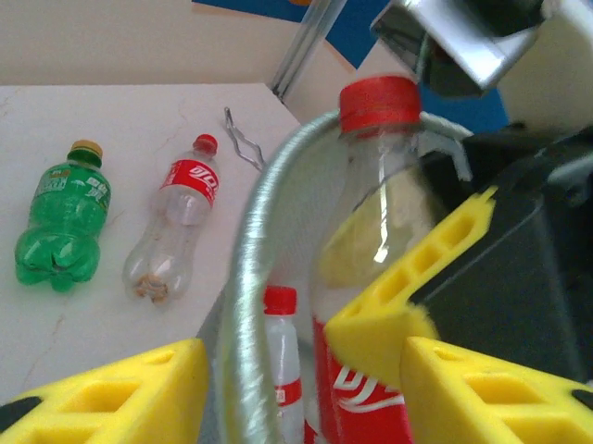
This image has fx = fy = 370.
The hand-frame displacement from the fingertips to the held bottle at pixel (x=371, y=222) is 2.3 cm right, 1.8 cm up and 4.3 cm forward.
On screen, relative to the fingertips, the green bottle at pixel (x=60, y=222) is higher.
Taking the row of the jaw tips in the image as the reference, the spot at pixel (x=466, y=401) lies below it.
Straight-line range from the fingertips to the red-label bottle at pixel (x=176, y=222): 30.2 cm.
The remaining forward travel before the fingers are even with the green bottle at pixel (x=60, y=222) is 20.3 cm.
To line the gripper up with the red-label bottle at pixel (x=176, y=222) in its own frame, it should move 12.5 cm left and 8.8 cm down.
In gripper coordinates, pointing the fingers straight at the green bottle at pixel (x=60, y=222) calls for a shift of 20.2 cm left and 6.0 cm down.
